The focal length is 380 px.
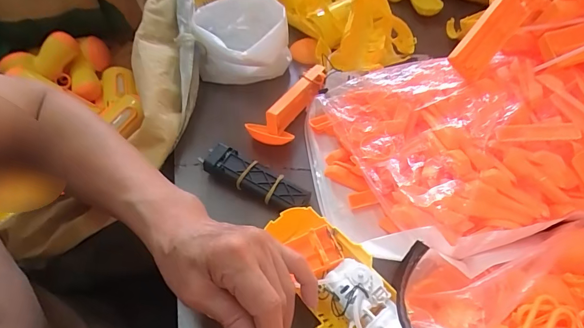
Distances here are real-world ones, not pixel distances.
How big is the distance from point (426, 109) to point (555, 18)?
0.452 ft

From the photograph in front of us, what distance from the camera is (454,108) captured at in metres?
0.348

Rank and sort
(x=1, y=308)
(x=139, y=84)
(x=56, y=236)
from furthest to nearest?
(x=139, y=84) > (x=56, y=236) > (x=1, y=308)

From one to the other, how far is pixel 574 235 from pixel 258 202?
0.274 m

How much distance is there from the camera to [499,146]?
316mm

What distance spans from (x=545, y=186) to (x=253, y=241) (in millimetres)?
245

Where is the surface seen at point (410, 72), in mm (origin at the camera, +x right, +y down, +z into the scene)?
(125, -97, 401)

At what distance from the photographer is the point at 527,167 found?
31.3 centimetres

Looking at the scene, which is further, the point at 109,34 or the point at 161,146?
the point at 109,34

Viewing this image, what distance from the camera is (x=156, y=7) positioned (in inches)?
18.85

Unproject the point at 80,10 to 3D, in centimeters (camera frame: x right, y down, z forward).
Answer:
(-36.0, -26.1, 64.6)

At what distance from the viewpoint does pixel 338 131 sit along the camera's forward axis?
1.408 ft

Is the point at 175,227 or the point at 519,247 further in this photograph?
the point at 519,247

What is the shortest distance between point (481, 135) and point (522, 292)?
0.126m

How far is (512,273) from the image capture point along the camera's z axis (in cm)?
30.1

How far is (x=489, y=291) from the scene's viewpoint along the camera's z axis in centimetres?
29.8

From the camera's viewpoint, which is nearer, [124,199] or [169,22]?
[124,199]

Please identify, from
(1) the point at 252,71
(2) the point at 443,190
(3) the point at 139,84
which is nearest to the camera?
(2) the point at 443,190

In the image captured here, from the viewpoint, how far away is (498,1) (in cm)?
36.3

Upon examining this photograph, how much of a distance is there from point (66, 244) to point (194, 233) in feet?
0.626

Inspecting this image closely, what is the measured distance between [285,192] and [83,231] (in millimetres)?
196

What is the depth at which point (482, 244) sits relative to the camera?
318mm

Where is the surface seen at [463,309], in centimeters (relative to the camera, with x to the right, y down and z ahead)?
(12.3, 10.4, 27.2)
